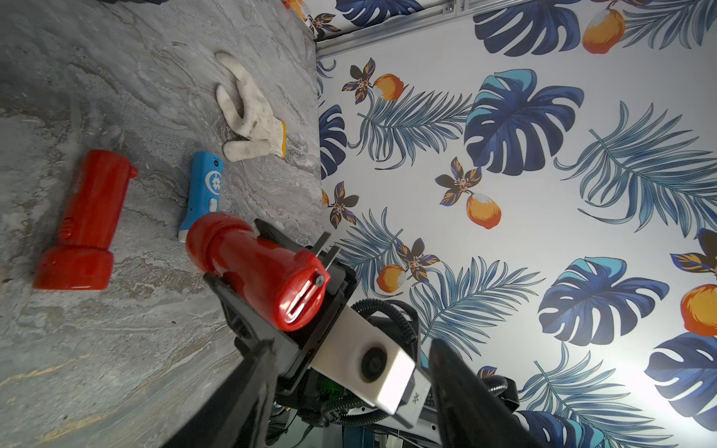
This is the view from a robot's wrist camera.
1. What's the remaining forward stroke to the blue flashlight seen at 204,190?
About 24 cm along the axis.
2. is the blue flashlight seen at 204,190 on the gripper's right side
Return a boolean.
false
